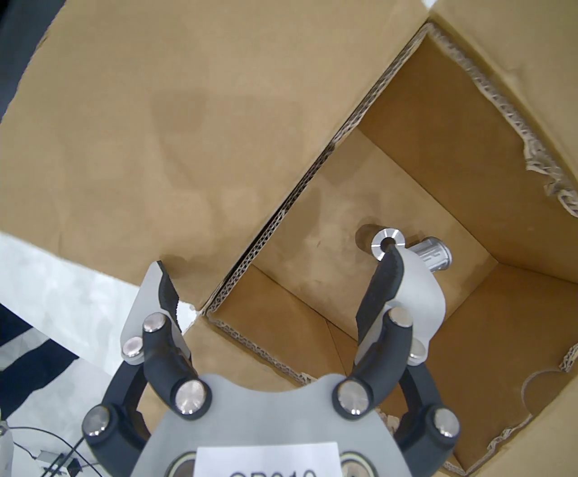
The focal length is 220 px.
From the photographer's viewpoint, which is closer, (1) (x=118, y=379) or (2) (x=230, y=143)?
(1) (x=118, y=379)

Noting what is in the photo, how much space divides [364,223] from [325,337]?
6.04 inches

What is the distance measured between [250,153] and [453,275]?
0.331 meters

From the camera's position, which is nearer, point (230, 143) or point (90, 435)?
point (90, 435)

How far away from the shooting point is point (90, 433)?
0.061 metres

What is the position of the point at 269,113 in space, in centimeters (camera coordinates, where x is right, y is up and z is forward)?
(-0.7, 6.8, 11.2)

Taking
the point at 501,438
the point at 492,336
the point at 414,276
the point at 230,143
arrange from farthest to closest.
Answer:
the point at 492,336 → the point at 501,438 → the point at 230,143 → the point at 414,276

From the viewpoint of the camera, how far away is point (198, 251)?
0.459 feet

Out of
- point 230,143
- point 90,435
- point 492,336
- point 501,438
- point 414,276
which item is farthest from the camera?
point 492,336

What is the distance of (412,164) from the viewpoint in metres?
0.247

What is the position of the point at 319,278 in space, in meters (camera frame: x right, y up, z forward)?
(0.052, -0.052, 0.307)

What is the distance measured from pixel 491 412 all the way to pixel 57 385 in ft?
5.533

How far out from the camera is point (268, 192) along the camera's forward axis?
12.7cm

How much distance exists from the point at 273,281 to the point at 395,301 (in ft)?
0.766

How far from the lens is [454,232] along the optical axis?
0.943 ft

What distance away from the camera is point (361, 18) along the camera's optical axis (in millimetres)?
95

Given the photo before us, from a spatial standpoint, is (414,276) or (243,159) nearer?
(414,276)

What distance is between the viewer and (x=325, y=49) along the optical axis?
10.1cm

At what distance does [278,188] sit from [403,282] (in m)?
0.080

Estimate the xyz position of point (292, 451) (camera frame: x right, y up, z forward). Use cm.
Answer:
(0.3, -5.1, 5.3)

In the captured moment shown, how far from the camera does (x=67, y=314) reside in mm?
326

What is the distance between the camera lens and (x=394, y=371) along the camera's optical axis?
6.5 centimetres

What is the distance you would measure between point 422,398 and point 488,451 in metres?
0.236
